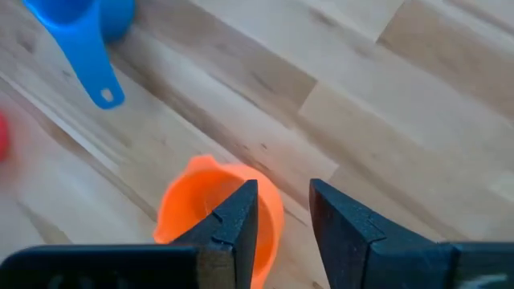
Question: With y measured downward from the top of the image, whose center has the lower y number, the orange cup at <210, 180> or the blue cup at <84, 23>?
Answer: the blue cup

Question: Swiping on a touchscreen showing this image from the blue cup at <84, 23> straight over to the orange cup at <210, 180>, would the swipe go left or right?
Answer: right

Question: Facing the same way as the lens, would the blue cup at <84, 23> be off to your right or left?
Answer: left

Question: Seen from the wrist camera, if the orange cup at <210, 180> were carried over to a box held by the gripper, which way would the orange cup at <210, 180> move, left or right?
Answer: right

